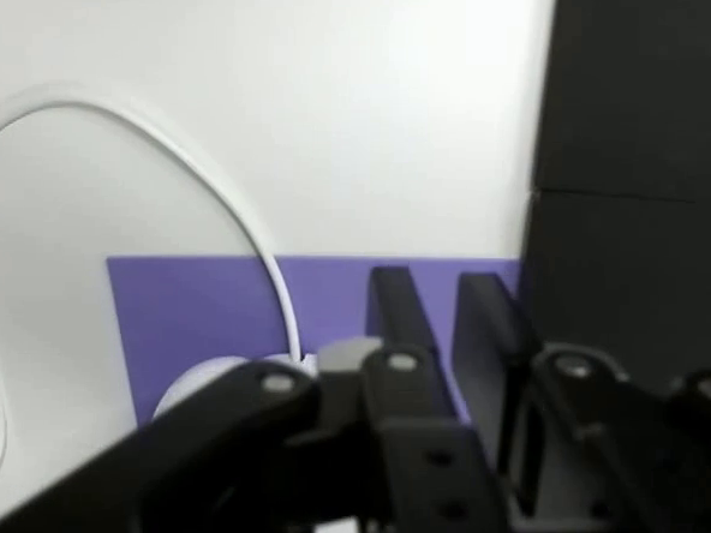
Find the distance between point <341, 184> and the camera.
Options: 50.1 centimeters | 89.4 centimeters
50.1 centimeters
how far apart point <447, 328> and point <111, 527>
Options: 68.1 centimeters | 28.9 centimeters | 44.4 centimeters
44.4 centimeters
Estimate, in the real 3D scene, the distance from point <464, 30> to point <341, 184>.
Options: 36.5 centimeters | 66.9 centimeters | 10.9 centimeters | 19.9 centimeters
10.9 centimeters
